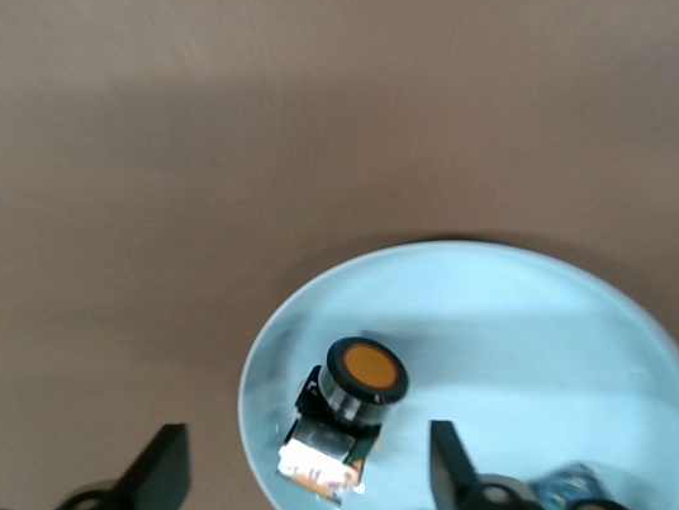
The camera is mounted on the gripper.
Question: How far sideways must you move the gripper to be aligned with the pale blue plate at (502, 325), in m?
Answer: 0.076 to the right

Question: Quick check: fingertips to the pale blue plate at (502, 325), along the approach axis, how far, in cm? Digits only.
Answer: 4.0

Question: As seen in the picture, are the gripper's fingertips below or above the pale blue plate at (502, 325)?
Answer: below

